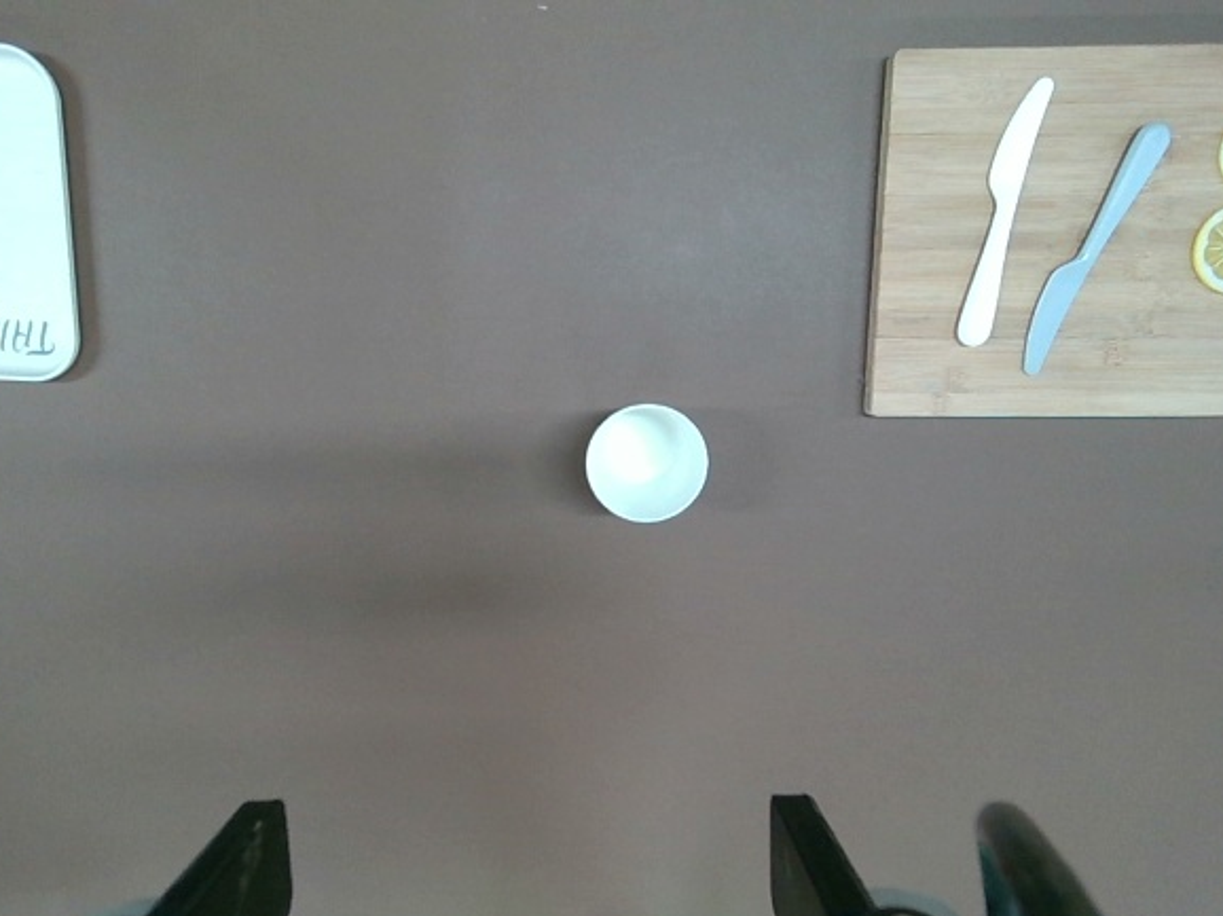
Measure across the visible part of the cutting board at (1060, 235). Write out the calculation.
Real size ≈ 24.0 cm
Edge pixels: (1060, 49), (1060, 415)
Size in pixels = 415 - 49 = 366 px
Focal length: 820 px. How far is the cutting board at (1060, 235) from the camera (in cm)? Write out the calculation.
Depth = focal length * real size / size in pixels = 820 * 24.0 / 366 = 53.8 cm
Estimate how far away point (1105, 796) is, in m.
0.654
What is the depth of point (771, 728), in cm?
64.5
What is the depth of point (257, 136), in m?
0.555
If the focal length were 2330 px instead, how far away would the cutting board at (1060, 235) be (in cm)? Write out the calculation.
Depth = focal length * real size / size in pixels = 2330 * 24.0 / 366 = 152.8 cm
